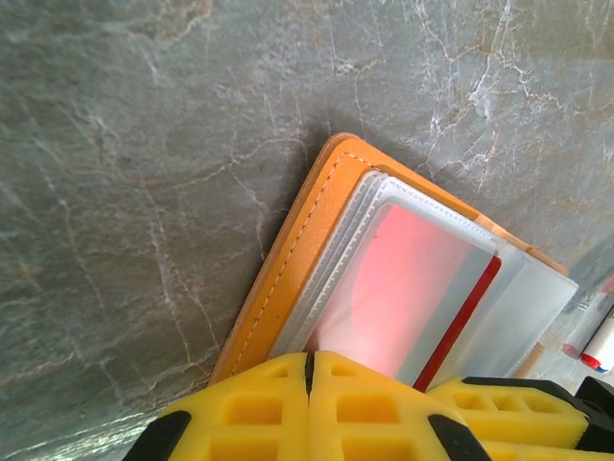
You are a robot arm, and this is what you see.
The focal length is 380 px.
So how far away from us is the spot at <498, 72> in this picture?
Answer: 0.111 m.
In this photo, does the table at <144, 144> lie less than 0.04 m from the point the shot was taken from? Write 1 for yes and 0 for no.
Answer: 0
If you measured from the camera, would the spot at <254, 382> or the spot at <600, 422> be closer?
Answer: The spot at <254, 382>.
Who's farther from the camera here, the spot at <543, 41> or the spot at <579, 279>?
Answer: The spot at <579, 279>.
